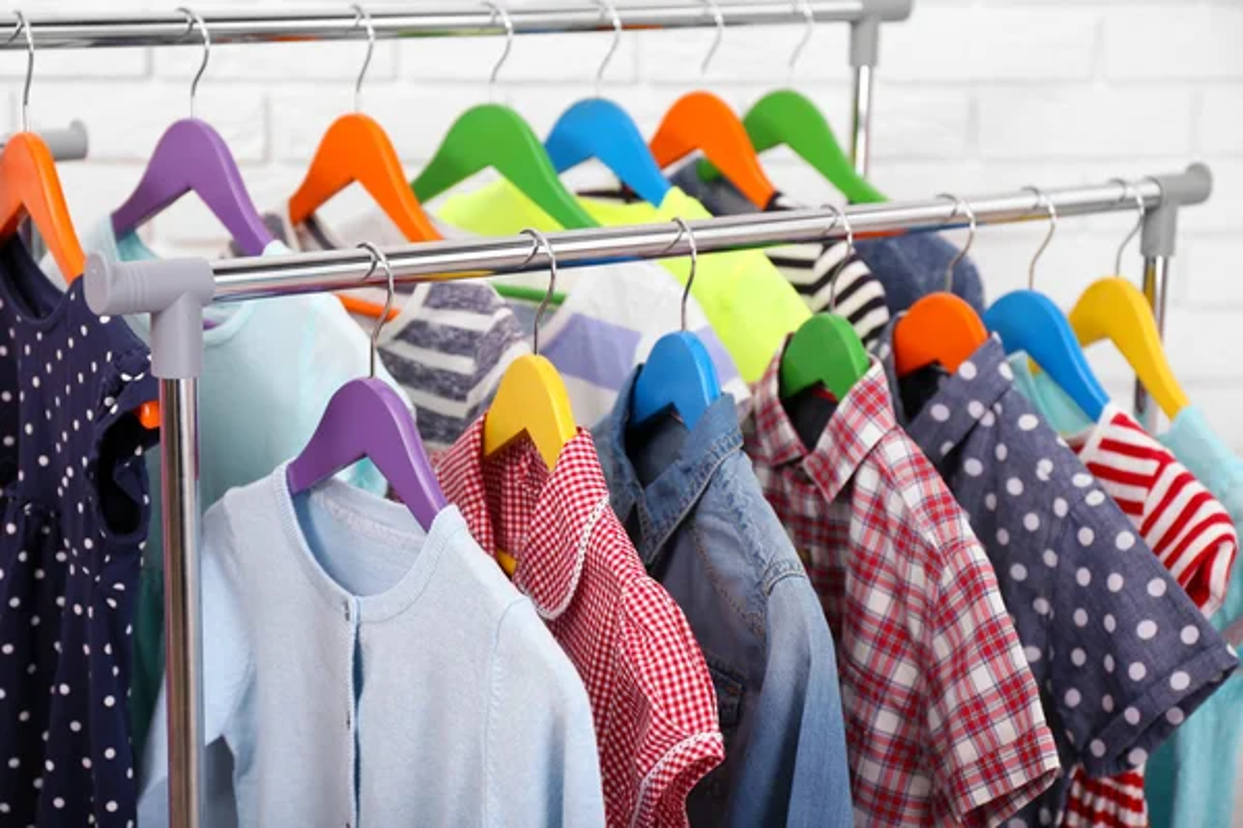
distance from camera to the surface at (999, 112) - 246 cm
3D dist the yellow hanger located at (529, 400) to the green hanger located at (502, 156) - 34 cm
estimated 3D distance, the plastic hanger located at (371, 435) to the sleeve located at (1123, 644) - 48 cm
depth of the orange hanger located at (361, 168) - 182 cm
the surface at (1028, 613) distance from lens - 168 cm
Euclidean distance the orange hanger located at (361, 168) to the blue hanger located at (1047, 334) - 48 cm
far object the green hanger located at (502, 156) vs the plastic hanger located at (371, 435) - the green hanger
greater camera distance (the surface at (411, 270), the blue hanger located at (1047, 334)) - the blue hanger located at (1047, 334)
